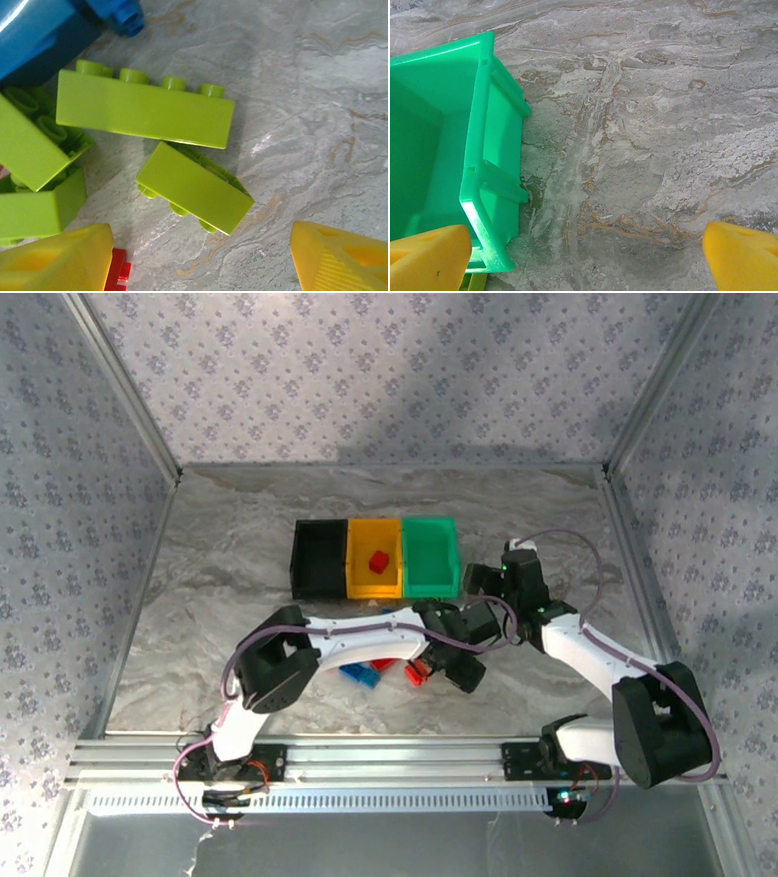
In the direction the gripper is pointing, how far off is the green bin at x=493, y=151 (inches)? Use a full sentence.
Ignoring sideways offset, the green bin at x=493, y=151 is ahead of the fingertips along the gripper's axis by 3.8 inches.
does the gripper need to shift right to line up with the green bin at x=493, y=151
no
